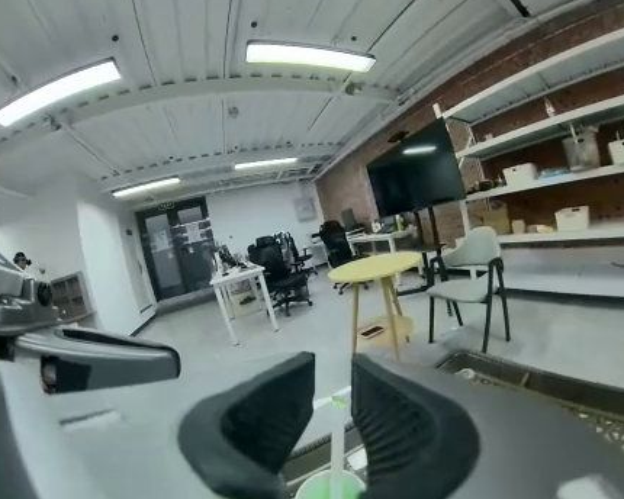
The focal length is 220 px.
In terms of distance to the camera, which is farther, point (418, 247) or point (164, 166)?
point (164, 166)

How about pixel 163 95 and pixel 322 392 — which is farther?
pixel 163 95

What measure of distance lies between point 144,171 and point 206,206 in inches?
82.65

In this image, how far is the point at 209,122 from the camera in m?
2.791

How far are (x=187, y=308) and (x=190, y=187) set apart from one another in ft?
9.619

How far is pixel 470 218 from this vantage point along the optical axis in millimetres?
2291

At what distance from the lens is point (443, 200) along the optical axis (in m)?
1.706

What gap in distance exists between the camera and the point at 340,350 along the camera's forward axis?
5.876ft

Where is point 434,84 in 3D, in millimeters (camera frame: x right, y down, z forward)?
(1534, -2126, 2152)

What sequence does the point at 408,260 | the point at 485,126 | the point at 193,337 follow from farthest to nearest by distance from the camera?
the point at 193,337
the point at 485,126
the point at 408,260

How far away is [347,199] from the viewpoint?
4.982 metres

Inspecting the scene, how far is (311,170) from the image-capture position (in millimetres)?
5703

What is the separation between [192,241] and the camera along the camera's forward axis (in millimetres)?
5396

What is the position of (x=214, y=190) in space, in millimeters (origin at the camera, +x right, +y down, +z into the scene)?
(-2423, -1433, 5118)

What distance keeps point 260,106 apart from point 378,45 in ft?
5.686

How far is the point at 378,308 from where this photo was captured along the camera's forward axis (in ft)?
8.100

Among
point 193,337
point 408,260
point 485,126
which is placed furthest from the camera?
point 193,337

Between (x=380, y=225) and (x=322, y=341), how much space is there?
251.0 centimetres

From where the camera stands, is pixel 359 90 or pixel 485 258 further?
pixel 359 90

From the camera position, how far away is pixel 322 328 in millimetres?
2329

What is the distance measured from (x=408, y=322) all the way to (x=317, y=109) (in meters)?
3.279

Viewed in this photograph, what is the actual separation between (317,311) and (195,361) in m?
1.611

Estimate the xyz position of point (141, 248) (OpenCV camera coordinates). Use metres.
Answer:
(-4.358, -0.006, 4.908)
